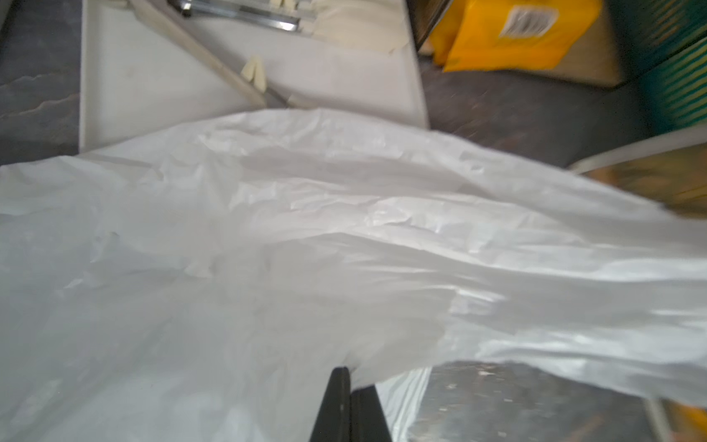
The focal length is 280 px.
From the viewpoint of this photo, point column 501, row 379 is 10 in away.
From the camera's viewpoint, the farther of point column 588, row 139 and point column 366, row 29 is point column 588, row 139.
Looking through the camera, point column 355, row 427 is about 3 in away.
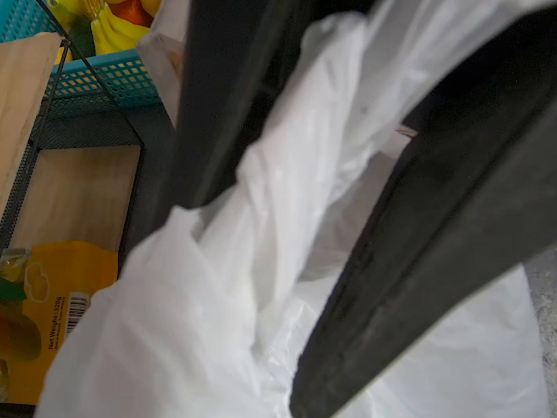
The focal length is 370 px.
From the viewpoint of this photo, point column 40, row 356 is 11 in away.
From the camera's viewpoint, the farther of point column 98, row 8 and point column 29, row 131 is point column 98, row 8.
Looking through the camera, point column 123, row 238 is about 15 in away.
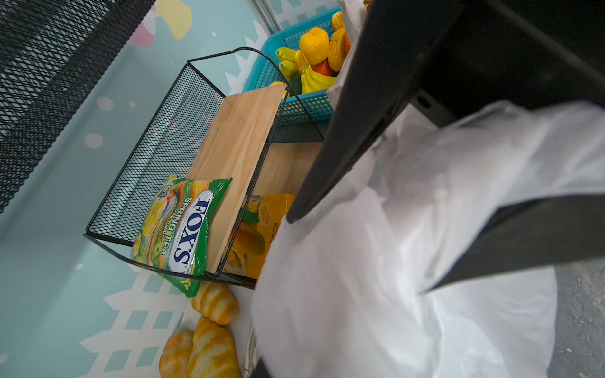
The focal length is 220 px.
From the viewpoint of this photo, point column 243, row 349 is 15 in away.
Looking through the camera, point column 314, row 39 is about 18 in away.
